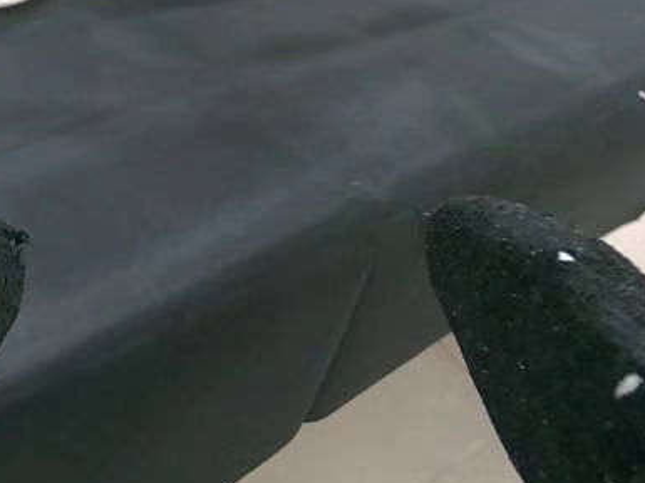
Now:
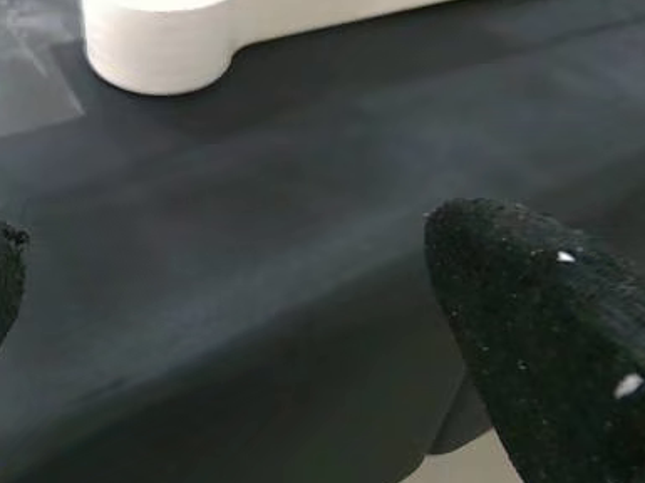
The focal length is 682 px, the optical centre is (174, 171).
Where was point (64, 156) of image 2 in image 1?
out of view
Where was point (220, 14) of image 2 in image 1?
moved
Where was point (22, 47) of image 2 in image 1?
out of view
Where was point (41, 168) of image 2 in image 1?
out of view
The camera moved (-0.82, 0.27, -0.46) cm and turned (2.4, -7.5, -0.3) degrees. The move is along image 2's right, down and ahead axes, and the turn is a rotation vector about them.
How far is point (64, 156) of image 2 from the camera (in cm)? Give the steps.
Match in image 1: out of view, so can't triangulate
Depth by eye ≈ 19.6 cm
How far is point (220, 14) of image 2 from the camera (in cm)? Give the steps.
Match in image 1: it moved, so can't triangulate
Depth by eye ≈ 20.9 cm
